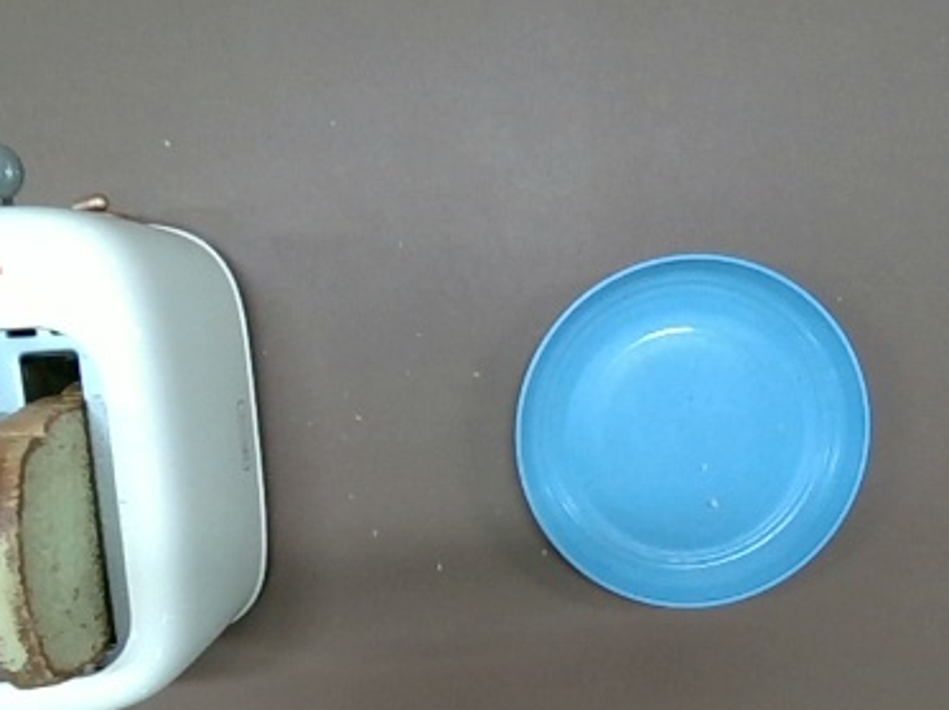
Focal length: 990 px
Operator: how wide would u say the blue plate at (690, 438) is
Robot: It measures about 20 cm.
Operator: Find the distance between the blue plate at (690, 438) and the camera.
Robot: Estimated at 57 cm.
